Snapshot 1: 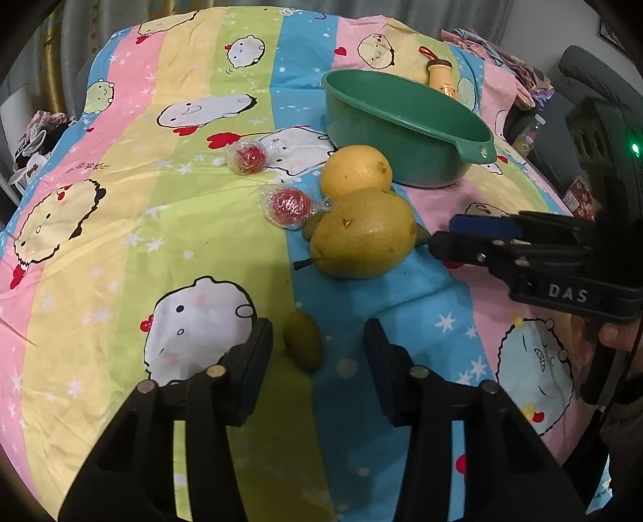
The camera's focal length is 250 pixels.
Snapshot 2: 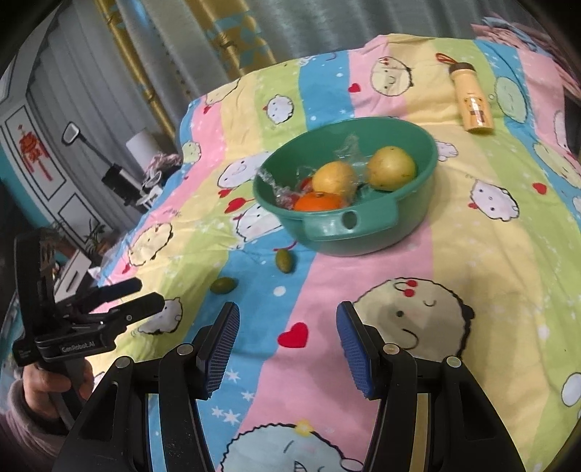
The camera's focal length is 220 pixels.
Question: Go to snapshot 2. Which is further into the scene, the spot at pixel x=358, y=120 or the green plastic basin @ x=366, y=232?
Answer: The spot at pixel x=358, y=120

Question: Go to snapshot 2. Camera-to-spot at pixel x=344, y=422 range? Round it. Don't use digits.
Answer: Twelve centimetres

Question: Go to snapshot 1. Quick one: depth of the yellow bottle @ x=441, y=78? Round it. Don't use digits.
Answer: Thirty-nine centimetres

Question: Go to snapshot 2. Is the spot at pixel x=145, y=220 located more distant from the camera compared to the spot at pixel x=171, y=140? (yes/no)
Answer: No

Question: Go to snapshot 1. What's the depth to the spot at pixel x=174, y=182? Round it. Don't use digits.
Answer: Nineteen centimetres

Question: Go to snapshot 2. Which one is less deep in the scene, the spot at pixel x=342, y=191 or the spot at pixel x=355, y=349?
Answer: The spot at pixel x=355, y=349

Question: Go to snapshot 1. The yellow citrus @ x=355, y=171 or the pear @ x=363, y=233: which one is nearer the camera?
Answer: The pear

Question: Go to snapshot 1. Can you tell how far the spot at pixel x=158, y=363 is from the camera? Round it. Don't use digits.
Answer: Ten centimetres

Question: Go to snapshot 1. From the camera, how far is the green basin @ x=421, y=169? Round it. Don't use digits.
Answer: Twenty-one centimetres

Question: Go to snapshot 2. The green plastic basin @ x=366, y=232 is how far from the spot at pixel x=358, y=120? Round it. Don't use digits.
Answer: Twenty-one centimetres

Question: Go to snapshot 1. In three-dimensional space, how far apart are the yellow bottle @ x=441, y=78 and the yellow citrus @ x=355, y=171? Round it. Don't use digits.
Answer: Forty-nine centimetres

